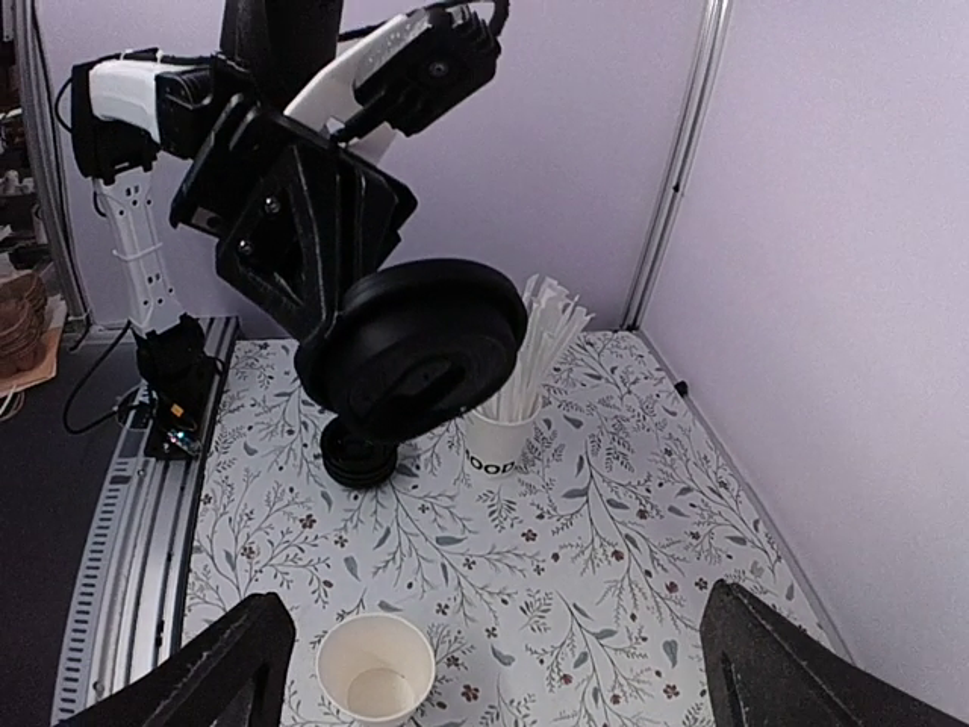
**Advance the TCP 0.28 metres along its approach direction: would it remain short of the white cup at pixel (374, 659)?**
no

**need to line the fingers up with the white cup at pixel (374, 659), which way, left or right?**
left

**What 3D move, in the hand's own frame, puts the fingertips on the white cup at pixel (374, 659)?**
left 0.101 metres, down 0.323 metres and forward 0.186 metres

